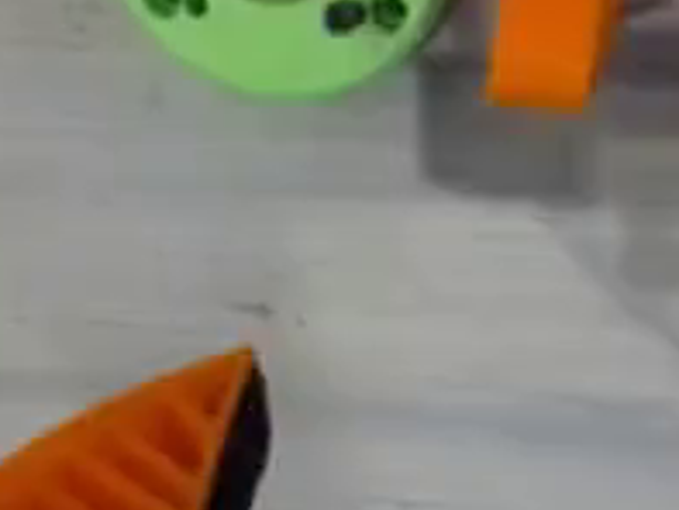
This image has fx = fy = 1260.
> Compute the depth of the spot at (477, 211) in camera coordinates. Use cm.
34.8 centimeters.
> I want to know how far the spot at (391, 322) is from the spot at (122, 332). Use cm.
8.3 centimeters.
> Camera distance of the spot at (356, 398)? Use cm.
38.1 centimeters.
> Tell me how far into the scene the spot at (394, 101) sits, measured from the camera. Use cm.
34.3 centimeters.
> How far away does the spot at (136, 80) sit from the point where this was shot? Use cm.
36.1 centimeters.
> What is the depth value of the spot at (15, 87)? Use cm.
37.2 centimeters.
